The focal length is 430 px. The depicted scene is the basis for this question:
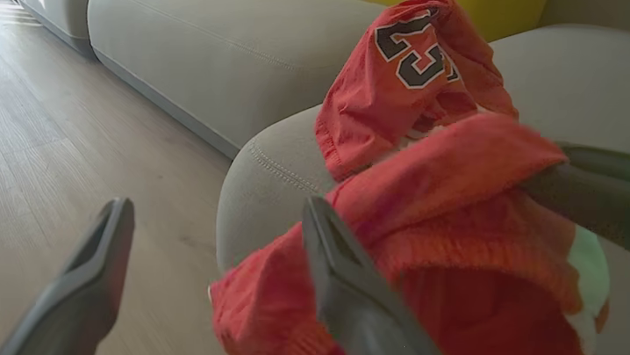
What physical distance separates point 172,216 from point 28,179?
0.408m

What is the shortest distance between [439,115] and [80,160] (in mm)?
953

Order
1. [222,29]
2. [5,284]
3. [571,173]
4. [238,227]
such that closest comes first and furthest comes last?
[571,173] → [238,227] → [5,284] → [222,29]

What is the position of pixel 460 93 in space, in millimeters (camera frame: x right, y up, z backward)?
(148, 88, -481)

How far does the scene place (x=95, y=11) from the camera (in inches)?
54.24

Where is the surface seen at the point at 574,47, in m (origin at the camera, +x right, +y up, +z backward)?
(0.507, 0.259, -0.939)

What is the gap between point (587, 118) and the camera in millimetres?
618

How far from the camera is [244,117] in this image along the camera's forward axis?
937 millimetres

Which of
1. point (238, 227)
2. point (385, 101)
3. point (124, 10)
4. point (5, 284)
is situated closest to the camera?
point (385, 101)

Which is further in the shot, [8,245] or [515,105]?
[8,245]

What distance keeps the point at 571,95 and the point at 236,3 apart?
2.471ft

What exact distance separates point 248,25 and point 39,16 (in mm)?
1667

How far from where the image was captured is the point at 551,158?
5.28 inches

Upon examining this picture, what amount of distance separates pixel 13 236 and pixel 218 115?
524mm

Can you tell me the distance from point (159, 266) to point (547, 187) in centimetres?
77.2

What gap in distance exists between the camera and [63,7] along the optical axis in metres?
1.553

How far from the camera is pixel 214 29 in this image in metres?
0.966

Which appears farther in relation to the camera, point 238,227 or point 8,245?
point 8,245

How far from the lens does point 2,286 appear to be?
2.294 ft

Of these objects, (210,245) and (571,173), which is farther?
(210,245)

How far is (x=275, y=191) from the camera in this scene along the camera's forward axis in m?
0.520

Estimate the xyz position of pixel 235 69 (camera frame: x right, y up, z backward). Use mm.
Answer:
(-173, 234, -910)

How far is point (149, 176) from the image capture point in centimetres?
103.0
